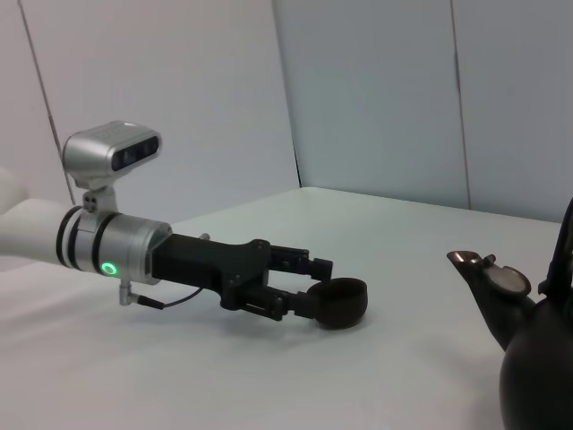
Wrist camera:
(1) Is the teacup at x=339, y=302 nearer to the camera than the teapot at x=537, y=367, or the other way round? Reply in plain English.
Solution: The teapot.
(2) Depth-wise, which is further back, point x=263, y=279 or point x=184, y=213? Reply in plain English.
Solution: Point x=184, y=213 is further.
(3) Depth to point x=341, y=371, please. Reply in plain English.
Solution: 384 mm from the camera.
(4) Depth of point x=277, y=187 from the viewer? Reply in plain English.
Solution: Roughly 1004 mm.
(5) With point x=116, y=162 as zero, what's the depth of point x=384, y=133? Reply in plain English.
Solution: Close to 389 mm.
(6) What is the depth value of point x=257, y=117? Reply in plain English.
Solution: 960 mm or so.
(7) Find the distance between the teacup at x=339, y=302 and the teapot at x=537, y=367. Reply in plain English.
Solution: My estimate is 215 mm.
